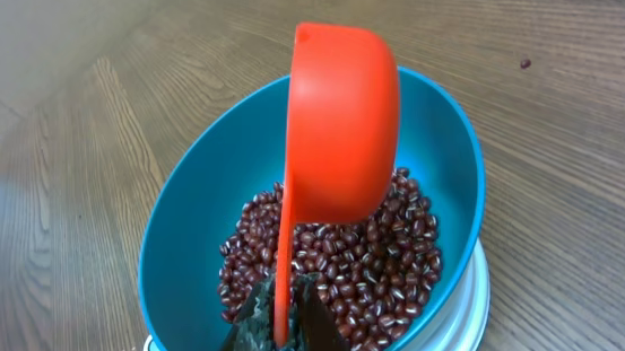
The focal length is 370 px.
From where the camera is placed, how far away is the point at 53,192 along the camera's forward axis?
48.8 centimetres

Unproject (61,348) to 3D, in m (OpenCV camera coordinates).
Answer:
(-0.219, 0.151, 0.311)

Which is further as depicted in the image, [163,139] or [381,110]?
[163,139]

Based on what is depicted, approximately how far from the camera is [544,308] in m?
0.191

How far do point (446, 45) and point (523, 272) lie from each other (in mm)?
212

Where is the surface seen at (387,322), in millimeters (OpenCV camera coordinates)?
(33, 65, 167)

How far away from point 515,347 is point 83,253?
39.3 centimetres

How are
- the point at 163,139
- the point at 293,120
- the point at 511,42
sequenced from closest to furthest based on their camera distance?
the point at 293,120 < the point at 511,42 < the point at 163,139

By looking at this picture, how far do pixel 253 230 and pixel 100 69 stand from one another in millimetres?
676

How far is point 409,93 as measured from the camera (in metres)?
0.184

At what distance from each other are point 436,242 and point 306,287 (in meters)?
0.119

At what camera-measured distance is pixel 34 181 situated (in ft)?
1.755

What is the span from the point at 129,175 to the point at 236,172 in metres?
0.257

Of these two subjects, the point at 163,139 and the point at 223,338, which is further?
the point at 163,139

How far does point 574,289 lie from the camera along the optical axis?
19.1cm

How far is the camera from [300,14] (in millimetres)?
486

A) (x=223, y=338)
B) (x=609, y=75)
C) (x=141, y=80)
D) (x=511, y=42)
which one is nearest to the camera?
(x=223, y=338)

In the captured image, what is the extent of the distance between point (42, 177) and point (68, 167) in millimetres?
58

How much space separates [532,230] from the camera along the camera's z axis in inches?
8.43

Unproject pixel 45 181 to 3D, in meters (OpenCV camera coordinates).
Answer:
(-0.393, 0.008, 0.517)

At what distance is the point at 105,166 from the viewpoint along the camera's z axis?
46.8cm

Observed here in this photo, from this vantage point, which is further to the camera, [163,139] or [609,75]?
[163,139]

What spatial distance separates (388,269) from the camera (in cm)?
18.1
